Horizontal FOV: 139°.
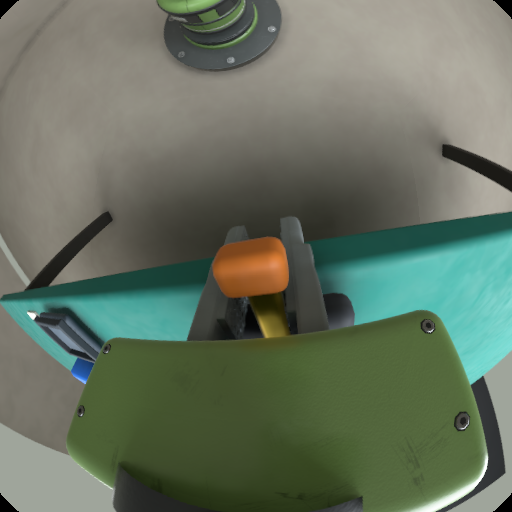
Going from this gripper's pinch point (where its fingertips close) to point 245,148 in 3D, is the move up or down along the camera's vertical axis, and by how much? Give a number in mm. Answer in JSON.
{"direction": "up", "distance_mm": 383}

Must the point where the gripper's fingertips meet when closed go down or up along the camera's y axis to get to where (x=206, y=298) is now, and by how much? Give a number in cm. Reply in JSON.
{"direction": "down", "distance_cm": 3.8}

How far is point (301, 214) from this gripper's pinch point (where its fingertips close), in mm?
766

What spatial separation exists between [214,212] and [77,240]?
0.658 m

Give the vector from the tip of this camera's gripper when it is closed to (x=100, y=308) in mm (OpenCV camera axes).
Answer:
(-171, 77, 30)

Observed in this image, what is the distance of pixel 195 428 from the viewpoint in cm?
3.2

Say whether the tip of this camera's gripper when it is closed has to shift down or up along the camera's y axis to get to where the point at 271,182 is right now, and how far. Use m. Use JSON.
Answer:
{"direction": "up", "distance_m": 0.270}

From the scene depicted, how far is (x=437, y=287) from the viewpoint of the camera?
12.4 centimetres

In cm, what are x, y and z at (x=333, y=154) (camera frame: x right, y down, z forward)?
(29.6, -38.8, 70.3)

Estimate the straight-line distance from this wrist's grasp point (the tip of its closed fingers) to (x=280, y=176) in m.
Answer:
0.703

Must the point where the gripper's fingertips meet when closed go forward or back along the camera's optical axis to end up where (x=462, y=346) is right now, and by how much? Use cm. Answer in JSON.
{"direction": "forward", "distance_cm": 5.3}

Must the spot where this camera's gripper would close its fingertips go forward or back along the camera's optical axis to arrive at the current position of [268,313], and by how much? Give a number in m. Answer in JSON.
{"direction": "back", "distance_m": 0.072}

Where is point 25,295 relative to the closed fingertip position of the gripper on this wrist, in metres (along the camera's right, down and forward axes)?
(-0.497, 0.105, 0.101)

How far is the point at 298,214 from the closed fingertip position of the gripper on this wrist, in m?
0.764

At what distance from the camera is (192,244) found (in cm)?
100.6

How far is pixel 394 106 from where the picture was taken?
21.27 inches

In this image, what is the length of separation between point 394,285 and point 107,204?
1.197m

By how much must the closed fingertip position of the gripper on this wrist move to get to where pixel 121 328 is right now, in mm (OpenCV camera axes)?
(-158, 103, 49)

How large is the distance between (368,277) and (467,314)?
7.10 inches

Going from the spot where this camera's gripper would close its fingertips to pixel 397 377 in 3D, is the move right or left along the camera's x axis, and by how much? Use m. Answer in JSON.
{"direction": "right", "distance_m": 0.021}
